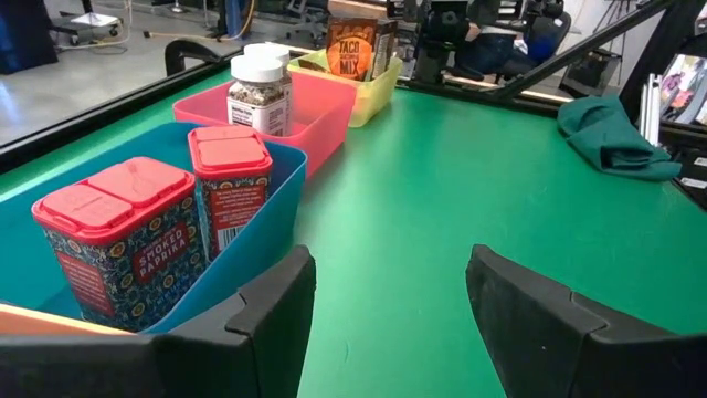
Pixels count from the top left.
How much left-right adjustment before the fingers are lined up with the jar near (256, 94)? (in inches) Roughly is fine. left 4in
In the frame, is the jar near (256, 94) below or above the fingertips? above
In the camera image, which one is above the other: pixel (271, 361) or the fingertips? the fingertips
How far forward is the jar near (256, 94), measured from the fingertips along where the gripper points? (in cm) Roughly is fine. 24cm
